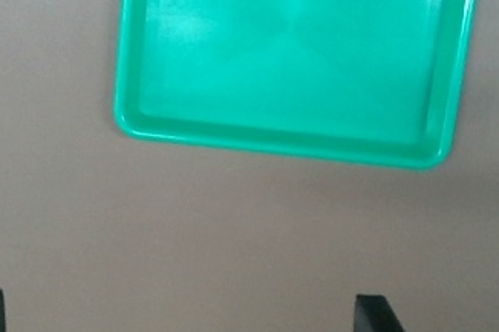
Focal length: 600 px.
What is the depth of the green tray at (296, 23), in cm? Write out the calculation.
Actual size ≈ 33.5 cm
Edges: (122, 8), (467, 40)
Apparent size = √((467 - 122)² + (40 - 8)²) = 346 px
Distance = focal length · actual size / apparent size = 600 · 33.5 / 346 = 58.1 cm
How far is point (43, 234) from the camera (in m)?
0.65
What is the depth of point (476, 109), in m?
0.60
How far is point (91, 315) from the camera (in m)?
0.66
